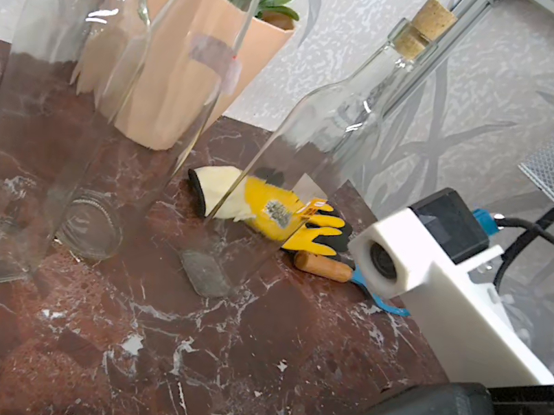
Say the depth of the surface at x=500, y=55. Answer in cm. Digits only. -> 85.7
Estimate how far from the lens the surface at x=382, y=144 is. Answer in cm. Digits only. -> 96.7
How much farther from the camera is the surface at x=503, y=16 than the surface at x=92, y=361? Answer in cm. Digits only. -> 56.0
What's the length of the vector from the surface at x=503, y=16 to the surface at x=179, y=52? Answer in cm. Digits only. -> 73.0
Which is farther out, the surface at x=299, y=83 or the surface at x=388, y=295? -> surface at x=299, y=83
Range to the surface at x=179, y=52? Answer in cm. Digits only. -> 28.4
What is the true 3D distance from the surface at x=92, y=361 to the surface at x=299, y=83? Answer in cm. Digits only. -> 62.6
